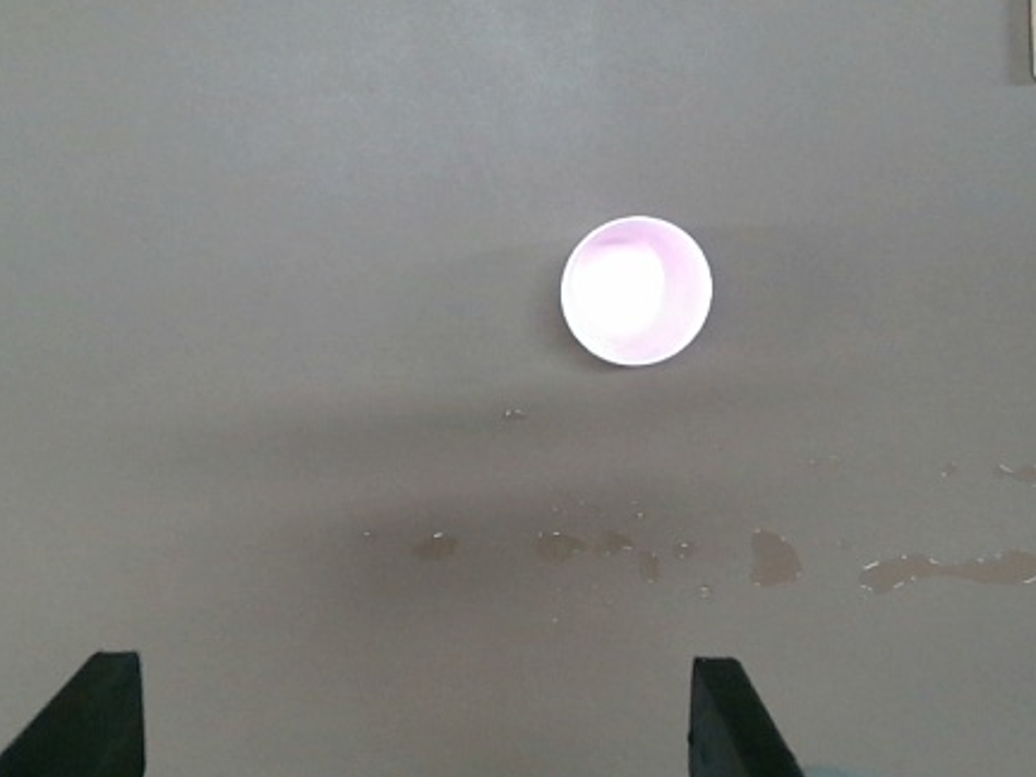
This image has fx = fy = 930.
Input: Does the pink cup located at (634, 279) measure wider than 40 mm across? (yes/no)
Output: yes
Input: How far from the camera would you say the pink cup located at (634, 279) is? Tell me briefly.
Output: Along the camera's viewing axis, the pink cup located at (634, 279) is 548 mm out.
